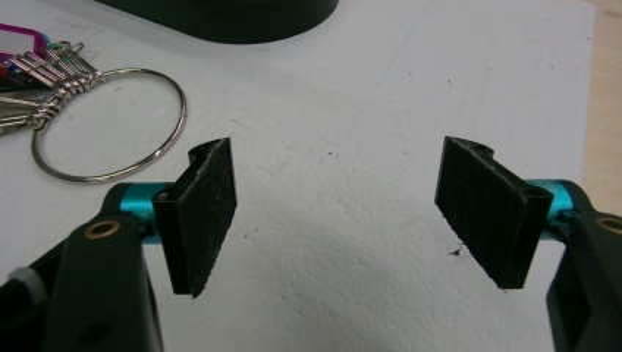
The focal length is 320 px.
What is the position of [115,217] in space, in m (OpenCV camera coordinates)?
(-0.045, 0.010, 0.073)

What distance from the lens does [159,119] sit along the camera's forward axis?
0.188 meters

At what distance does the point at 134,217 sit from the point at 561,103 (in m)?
0.239

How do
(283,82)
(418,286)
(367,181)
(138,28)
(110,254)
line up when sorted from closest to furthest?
(110,254) < (418,286) < (367,181) < (283,82) < (138,28)

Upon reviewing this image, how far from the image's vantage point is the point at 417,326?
0.406 ft

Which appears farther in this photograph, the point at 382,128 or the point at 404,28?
the point at 404,28

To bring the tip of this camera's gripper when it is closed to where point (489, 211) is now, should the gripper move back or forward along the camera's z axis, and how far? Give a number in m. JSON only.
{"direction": "back", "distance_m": 0.031}

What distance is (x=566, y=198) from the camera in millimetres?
77

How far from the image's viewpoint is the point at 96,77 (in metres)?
0.204

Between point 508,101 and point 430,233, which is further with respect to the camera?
point 508,101

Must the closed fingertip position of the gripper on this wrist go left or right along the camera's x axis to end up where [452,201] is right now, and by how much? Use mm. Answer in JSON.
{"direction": "right", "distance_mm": 35}

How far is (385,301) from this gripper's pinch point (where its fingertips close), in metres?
0.052

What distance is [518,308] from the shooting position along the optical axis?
0.127 meters

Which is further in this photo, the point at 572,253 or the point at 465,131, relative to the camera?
the point at 465,131

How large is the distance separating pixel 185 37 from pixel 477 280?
0.244m

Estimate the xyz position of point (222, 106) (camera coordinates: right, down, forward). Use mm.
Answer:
(-54, -42, 195)

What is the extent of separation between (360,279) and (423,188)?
0.058 m

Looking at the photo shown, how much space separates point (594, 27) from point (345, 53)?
200 mm

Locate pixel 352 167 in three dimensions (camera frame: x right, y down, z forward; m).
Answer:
(0.022, -0.004, 0.168)

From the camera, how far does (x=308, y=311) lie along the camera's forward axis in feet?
0.417

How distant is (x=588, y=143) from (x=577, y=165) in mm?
21

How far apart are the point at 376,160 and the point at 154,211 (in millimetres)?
123

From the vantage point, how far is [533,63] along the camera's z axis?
0.221 meters

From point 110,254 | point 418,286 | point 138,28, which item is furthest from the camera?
point 138,28

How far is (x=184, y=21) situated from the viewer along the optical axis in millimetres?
229

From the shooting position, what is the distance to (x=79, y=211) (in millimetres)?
153

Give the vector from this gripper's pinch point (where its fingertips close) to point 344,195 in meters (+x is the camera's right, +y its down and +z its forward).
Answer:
(0.008, 0.003, 0.046)
